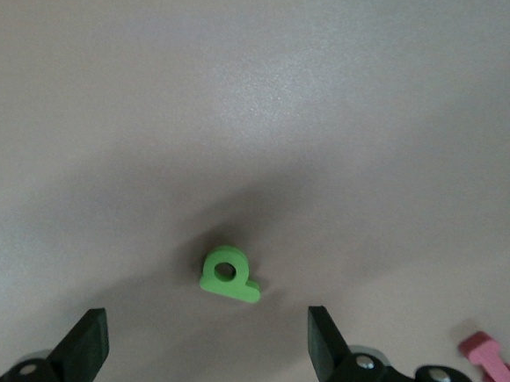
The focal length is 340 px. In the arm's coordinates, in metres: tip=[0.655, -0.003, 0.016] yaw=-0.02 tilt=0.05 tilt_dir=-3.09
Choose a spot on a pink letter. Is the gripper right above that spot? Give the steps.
Pink letter: pixel (486, 357)
Where the gripper would land: (212, 292)
Gap right in the image: about 0.149 m
Gap up in the image: about -0.035 m
Image right, in the arm's axes = (cos(yaw), sin(yaw)) = (cos(-0.02), sin(-0.02)) = (1.000, -0.020)
Image up, in the arm's axes = (-sin(yaw), cos(yaw)) = (0.020, 1.000)
Move = gap right * image right + gap up * image up = 0.149 * (1.000, -0.020) + (-0.035) * (0.020, 1.000) = (0.148, -0.038) m
New position = tip + move = (0.655, -0.003) + (0.148, -0.038) = (0.803, -0.041) m
Length of the move = sqrt(0.148^2 + (-0.038)^2) = 0.153 m
Lined up (within 0.02 m)? 0.153 >= 0.02, so no
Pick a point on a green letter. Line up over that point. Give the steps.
Green letter: pixel (229, 275)
Where the gripper would land: (212, 292)
Gap right in the image: about 0.010 m
Gap up in the image: about 0.010 m
Image right, in the arm's axes = (cos(yaw), sin(yaw)) = (cos(-0.02), sin(-0.02)) = (1.000, -0.020)
Image up, in the arm's axes = (-sin(yaw), cos(yaw)) = (0.020, 1.000)
Move = gap right * image right + gap up * image up = 0.010 * (1.000, -0.020) + 0.010 * (0.020, 1.000) = (0.010, 0.010) m
New position = tip + move = (0.655, -0.003) + (0.010, 0.010) = (0.665, 0.007) m
Length of the move = sqrt(0.010^2 + 0.010^2) = 0.014 m
Lined up before the move (within 0.02 m)? 0.014 < 0.02, so yes
